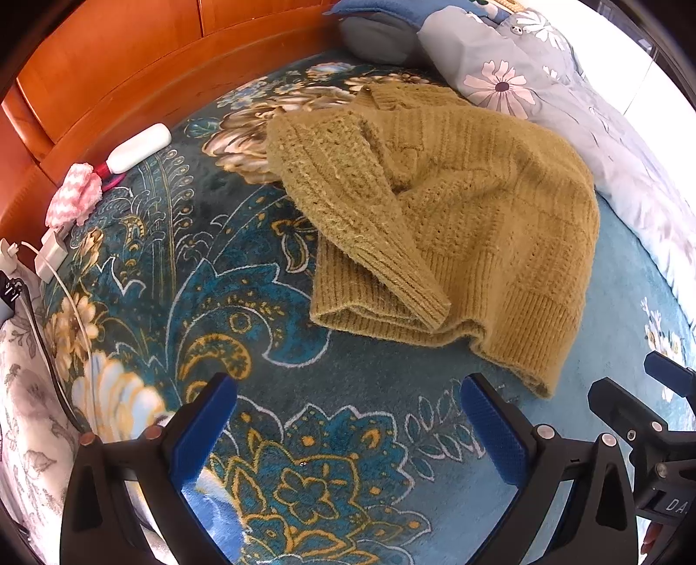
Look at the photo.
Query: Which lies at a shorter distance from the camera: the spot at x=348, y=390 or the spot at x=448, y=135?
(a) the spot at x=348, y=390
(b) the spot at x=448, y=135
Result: (a)
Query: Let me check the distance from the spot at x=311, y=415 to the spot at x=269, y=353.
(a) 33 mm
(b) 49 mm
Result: (b)
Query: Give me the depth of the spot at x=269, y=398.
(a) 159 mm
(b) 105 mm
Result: (a)
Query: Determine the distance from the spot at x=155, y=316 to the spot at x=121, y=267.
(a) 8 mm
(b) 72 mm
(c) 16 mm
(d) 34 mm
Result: (b)
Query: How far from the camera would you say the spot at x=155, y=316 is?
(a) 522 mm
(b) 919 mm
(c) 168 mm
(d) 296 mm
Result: (c)
